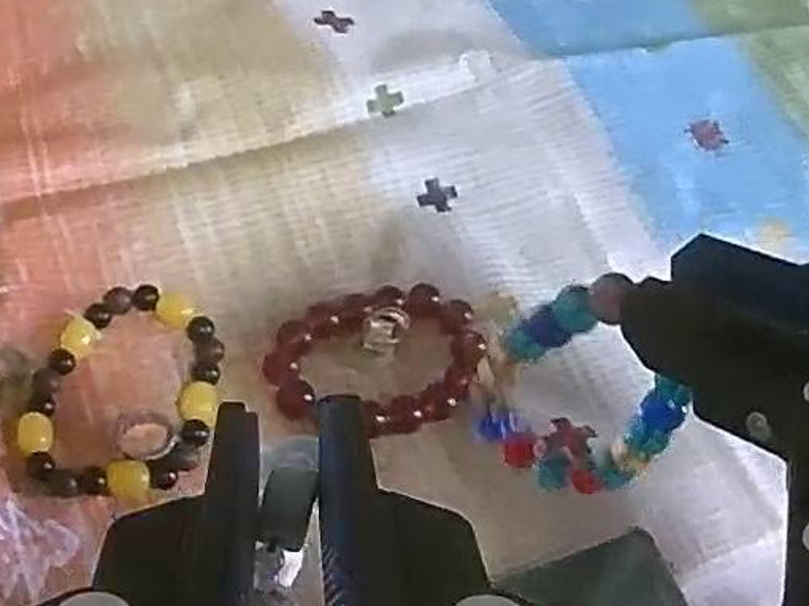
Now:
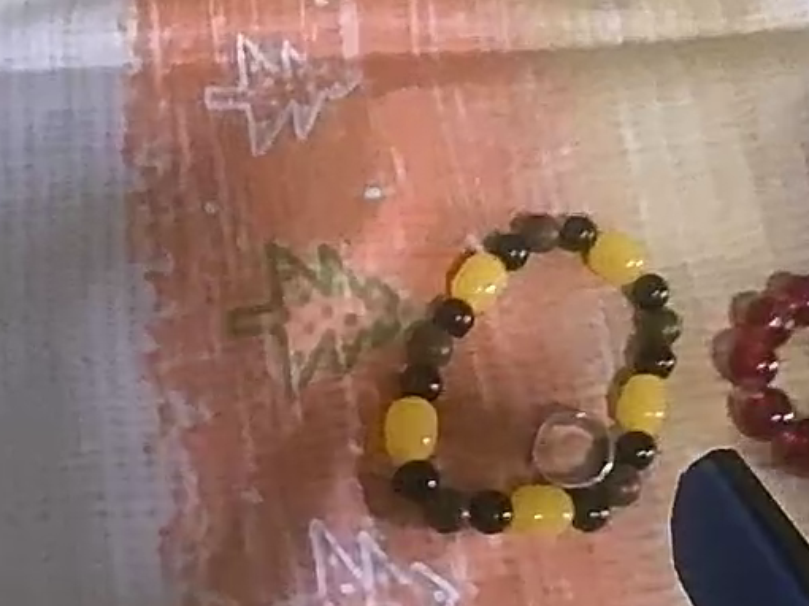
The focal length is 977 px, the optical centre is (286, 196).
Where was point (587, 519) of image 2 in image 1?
[161, 480]
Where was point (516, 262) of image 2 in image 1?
[103, 322]
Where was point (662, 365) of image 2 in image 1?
[211, 376]
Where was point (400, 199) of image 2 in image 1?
[23, 291]
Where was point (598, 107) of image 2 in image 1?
[161, 212]
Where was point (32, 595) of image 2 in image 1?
out of view
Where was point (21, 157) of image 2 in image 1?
out of view
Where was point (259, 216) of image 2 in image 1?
out of view
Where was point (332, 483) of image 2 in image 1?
out of view
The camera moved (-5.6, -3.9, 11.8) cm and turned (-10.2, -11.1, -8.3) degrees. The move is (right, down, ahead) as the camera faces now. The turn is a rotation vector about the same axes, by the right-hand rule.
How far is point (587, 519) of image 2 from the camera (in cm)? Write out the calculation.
In image 1: (161, 480)
Lens distortion: too large to triangulate
Depth ~ 20.7 cm
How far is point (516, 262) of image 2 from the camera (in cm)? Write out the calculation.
In image 1: (103, 322)
Lens distortion: small
With the camera's turn undone = (103, 322) rotated by (10.2, 11.1, 8.3) degrees = (291, 133)
Shift in x = 291 - 516 = -225 px
Pixels from centre = 291 - 286 = 5 px
Depth = (focal length * move right - pixels from centre * move ahead) / shift = (977 * (-5.6) - 5 * 11.8) / (-225) = (-5471.2 - 59) / (-225) = -5530.2 / (-225) = 24.6 cm
